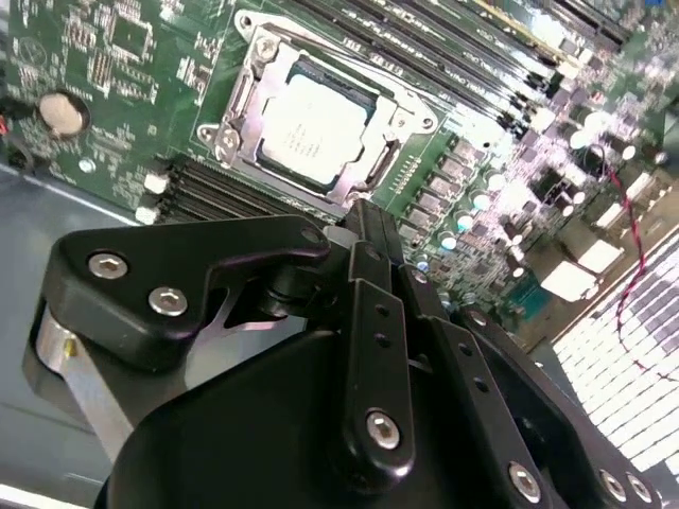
The depth at the cpu seen at column 312, row 124 is 19.9 centimeters.
The motherboard seen at column 551, row 170 sits 21.4 centimeters from the camera.
In this image, the depth of pixel column 379, row 257 is roughly 12.5 centimeters.
The image puts pixel column 633, row 168 at a depth of 20.3 centimeters.
Measured from the camera, pixel column 401, row 205 is 22.8 centimeters away.
In camera coordinates, pixel column 214, row 42 has a depth of 18.9 centimeters.
